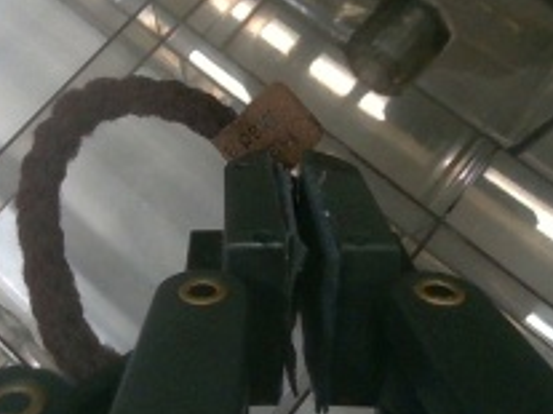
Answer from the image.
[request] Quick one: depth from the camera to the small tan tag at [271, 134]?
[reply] about 4.3 inches
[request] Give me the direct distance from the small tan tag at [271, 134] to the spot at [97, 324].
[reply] about 3.0 inches
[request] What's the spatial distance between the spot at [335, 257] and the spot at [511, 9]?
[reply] about 1.5 inches
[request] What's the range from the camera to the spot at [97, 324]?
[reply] about 5.9 inches
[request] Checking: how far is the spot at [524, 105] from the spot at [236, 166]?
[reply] about 1.8 inches
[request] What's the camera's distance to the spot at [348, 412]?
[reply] about 5.9 inches
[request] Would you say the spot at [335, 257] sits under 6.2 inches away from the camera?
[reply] yes
